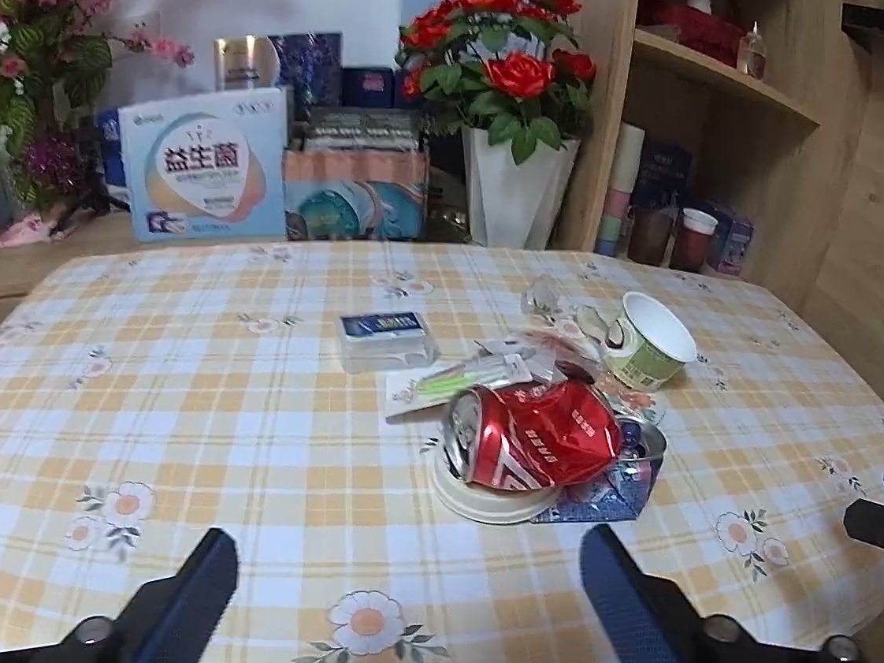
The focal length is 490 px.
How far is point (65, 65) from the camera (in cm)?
60.0
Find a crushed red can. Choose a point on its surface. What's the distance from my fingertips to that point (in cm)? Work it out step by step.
Where the fingertips would meet: pixel (405, 523), depth ≈ 13.1 cm
Crushed red can: pixel (520, 437), depth ≈ 25.6 cm
Forward = object depth - fingertip depth = 25.6 - 13.1 = 12.5 cm
Right of the fingertips ≈ 6.2 cm
Down from the fingertips ≈ -1.3 cm
Total distance = √(forward² + right² + down²) = √(12.5² + 6.2² + (-1.3)²) = 14.0 cm
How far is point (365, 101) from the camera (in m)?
0.736
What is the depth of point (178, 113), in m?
0.573
